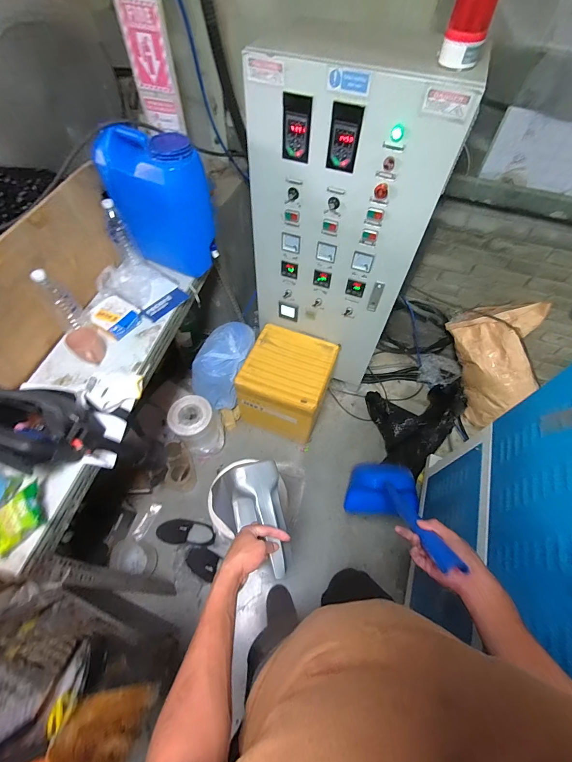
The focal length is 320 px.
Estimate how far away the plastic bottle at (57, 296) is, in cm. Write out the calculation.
Edge pixels: (38, 268), (80, 327)
True span ≈ 20.8 cm
Apparent span = sqrt((80 - 38)^2 + (327 - 268)^2) = 72 px
Depth = focal length * true span / apparent span = 320 * 20.8 / 72 = 92.4 cm
